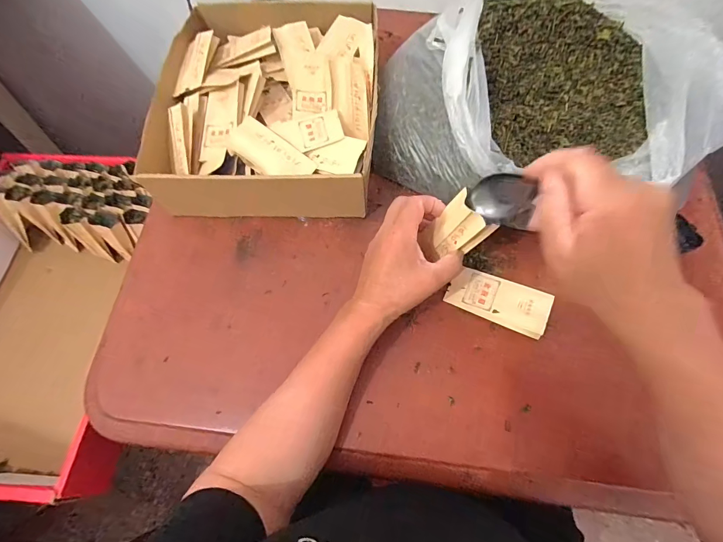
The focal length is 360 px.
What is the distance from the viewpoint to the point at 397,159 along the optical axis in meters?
0.464

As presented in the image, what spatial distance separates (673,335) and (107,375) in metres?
0.520

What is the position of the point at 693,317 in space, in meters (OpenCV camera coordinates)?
(0.213, 0.030, 0.234)

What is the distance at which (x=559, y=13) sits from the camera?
1.354 feet

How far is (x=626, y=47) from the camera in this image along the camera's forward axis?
0.415m

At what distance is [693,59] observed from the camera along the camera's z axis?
0.382 meters

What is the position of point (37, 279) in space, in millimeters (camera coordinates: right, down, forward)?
(-583, 16, 650)

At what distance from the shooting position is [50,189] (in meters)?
0.615

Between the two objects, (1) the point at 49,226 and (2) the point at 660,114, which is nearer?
(2) the point at 660,114

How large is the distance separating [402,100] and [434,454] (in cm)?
40.8

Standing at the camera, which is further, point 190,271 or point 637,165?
point 190,271

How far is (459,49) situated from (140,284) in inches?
17.91

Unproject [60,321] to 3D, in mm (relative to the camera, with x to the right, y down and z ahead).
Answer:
(-567, 96, 681)

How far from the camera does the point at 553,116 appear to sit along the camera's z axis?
1.436 ft

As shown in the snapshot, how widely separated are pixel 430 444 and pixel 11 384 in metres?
0.718

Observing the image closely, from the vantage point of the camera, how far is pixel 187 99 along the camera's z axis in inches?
18.97

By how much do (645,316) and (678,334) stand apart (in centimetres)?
2.1

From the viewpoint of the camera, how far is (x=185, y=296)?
0.431 metres

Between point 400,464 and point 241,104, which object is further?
point 241,104

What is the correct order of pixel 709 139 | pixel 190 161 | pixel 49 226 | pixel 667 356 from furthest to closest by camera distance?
pixel 49 226 > pixel 190 161 > pixel 709 139 > pixel 667 356

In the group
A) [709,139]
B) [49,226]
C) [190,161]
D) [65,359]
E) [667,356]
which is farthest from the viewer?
[65,359]

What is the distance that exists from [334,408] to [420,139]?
319 millimetres

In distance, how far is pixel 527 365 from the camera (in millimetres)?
390
